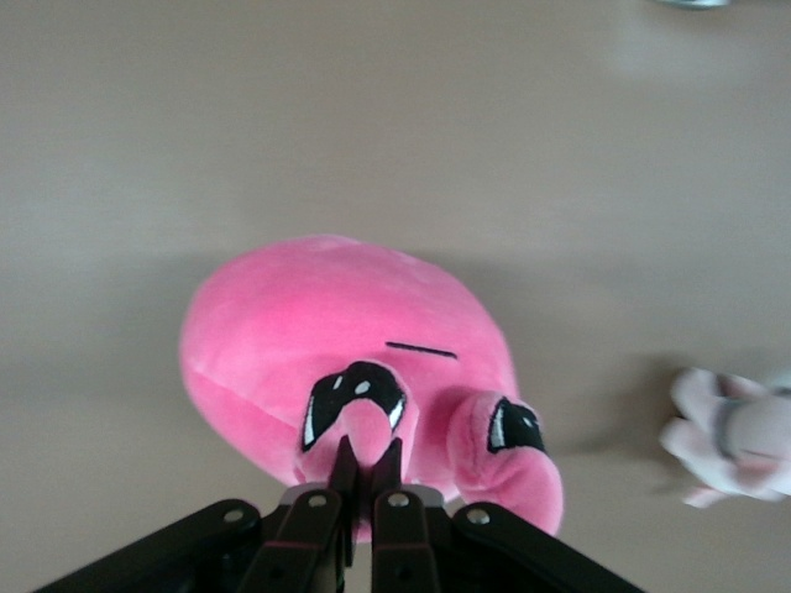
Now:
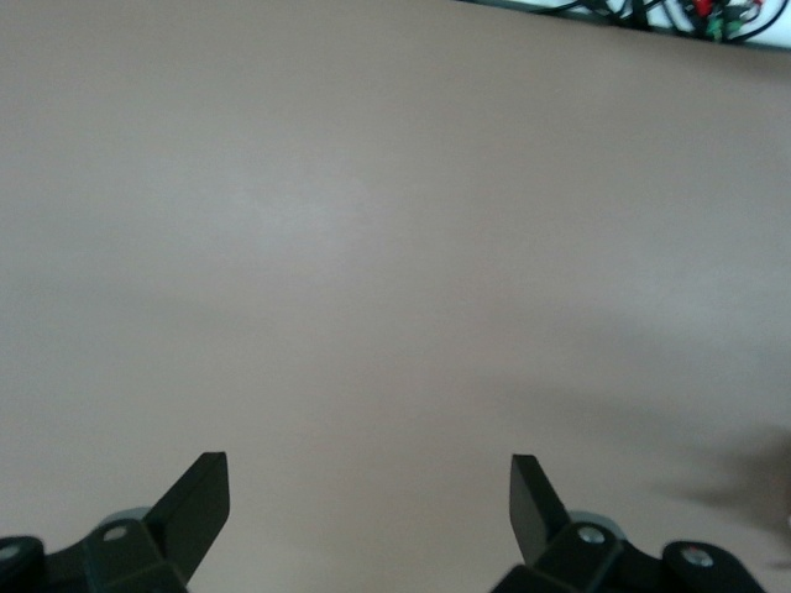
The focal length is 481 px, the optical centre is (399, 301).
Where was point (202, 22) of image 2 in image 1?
out of view
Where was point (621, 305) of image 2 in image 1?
[461, 259]
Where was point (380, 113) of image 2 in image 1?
[99, 58]
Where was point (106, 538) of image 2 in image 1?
on the gripper
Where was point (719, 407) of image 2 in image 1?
[581, 347]
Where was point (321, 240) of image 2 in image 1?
[58, 250]
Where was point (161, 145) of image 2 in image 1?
out of view
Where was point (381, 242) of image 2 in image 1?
[147, 238]
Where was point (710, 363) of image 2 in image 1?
[564, 304]
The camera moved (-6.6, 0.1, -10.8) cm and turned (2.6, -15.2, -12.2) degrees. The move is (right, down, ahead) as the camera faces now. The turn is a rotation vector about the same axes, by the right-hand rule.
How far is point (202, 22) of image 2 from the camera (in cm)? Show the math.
In image 1: out of view, so can't triangulate
Depth ~ 55.6 cm
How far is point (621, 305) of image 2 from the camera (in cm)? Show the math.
In image 1: (461, 259)
Lens distortion: small
Without the rotation = (461, 259) rotated by (-2.6, 15.2, 12.2) degrees = (603, 308)
Disparity in x = 603 - 621 = -18 px
Pixels from centre = 603 - 399 = 204 px
Depth = (focal length * move right - pixels from centre * move ahead) / disparity = (481 * (-6.6) - 204 * (-10.8)) / (-18) = (-3174.6 - (-2203.2)) / (-18) = -971.4 / (-18) = 54.0 cm
